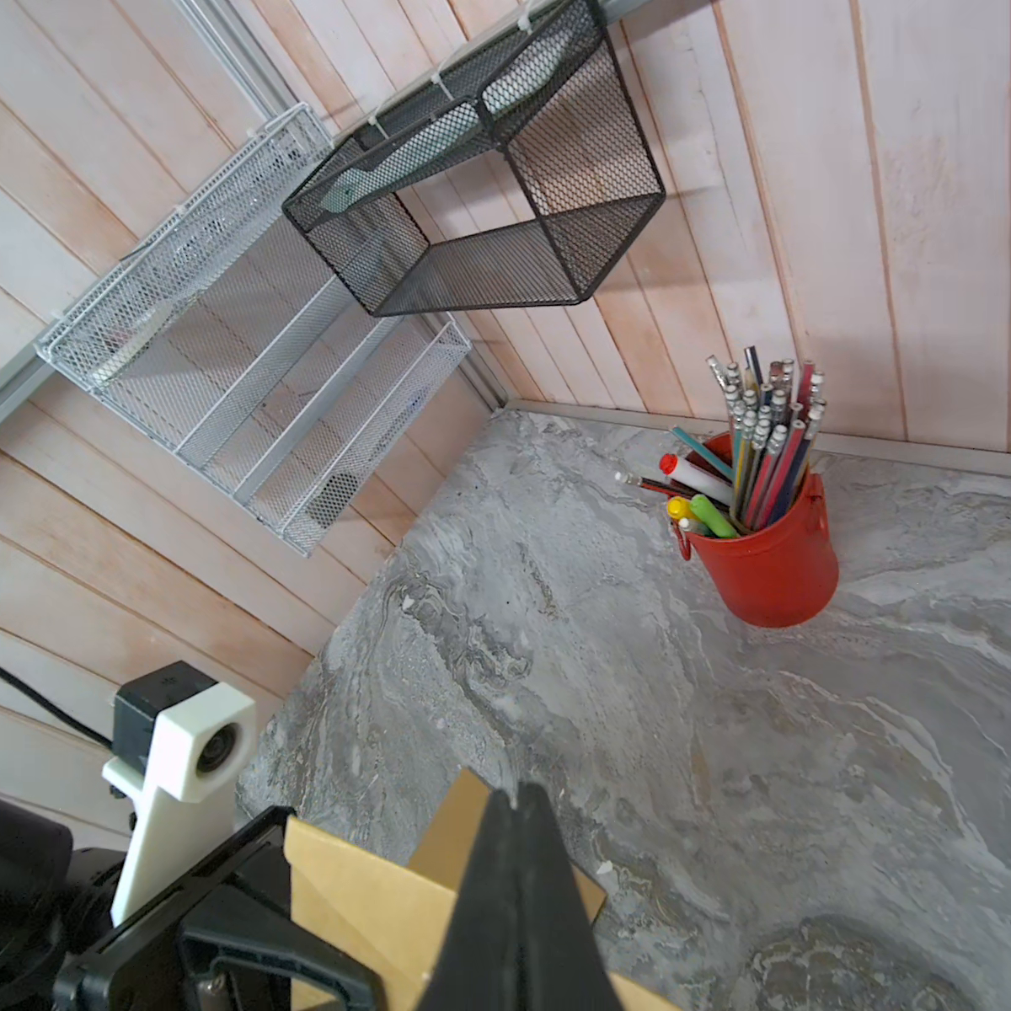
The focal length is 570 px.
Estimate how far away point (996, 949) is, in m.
0.286
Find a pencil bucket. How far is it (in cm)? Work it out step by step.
Location: (775, 570)
Edge pixels: (719, 591), (829, 537)
Apparent span = √((829 − 719)² + (591 − 537)²) = 123 px
Real span ≈ 8.5 cm
Distance from the camera = focal length × real span / apparent span = 570 × 8.5 / 123 = 39.4 cm
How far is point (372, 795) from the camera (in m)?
0.572
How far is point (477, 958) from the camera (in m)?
0.062
